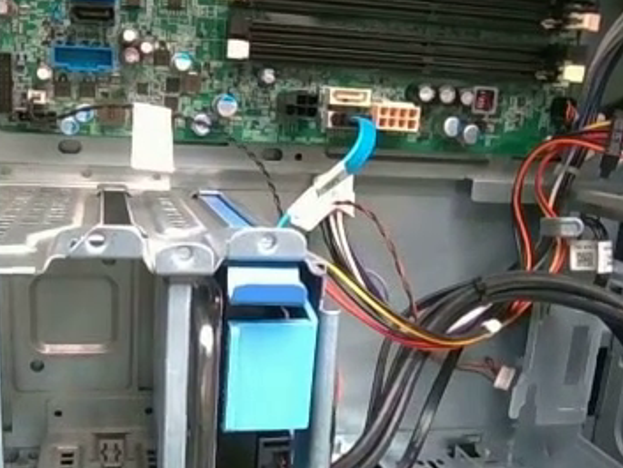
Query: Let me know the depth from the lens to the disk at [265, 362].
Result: About 6.3 in.
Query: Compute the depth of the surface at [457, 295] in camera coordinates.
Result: About 11.4 in.
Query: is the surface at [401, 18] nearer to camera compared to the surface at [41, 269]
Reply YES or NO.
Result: NO.
